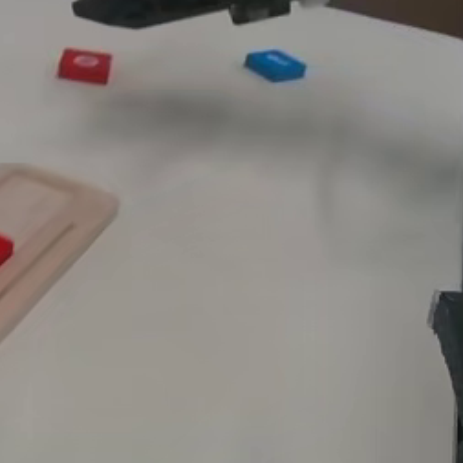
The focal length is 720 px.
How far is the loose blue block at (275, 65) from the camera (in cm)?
44.4
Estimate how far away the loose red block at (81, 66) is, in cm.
41.5
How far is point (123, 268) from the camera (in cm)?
26.3
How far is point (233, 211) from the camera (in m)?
0.30
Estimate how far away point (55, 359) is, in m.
0.22
